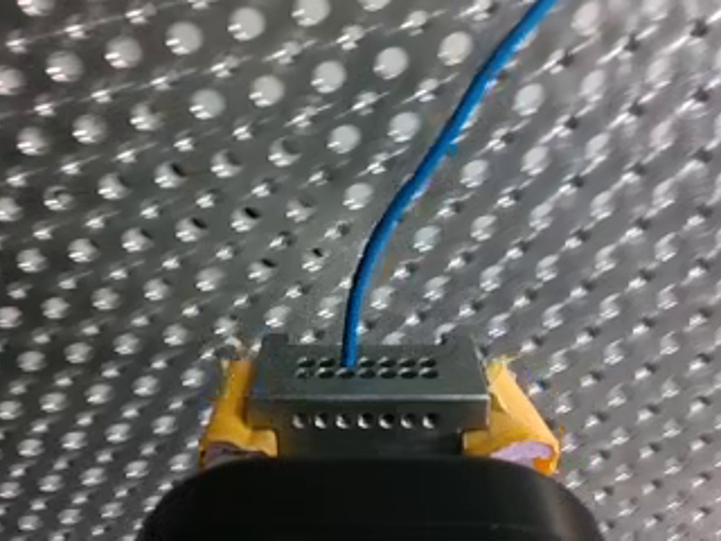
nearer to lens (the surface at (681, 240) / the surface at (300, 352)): The surface at (300, 352).
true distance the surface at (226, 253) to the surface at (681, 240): 16 cm.
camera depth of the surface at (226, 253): 24 cm.
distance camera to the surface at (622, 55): 21 cm.
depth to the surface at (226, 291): 25 cm.
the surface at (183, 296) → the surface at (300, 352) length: 14 cm.
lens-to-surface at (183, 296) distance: 25 cm.
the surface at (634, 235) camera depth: 23 cm.
